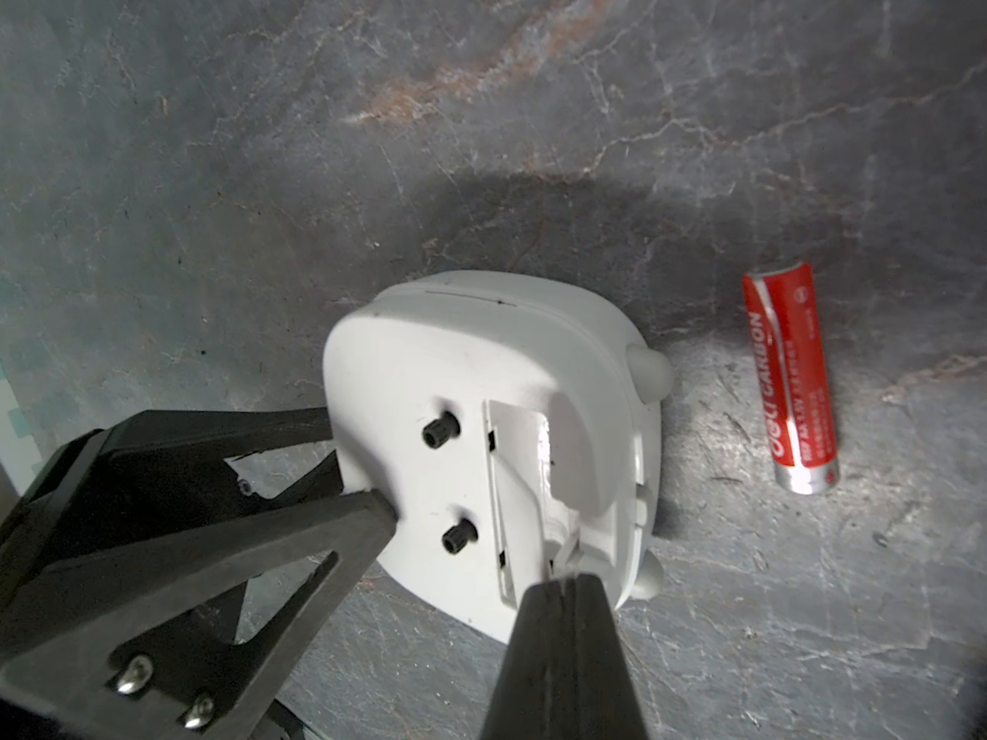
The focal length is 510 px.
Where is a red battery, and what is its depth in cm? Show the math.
Position in the image: (780, 290)
Edges: (776, 271), (808, 494)
Apparent size = √((808 - 776)² + (494 - 271)²) = 225 px
Physical size ≈ 4.7 cm
Distance from the camera = focal length × physical size / apparent size = 510 × 4.7 / 225 = 10.7 cm
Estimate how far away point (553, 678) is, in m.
0.07
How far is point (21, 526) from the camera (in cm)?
13.1
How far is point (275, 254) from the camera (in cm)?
20.1
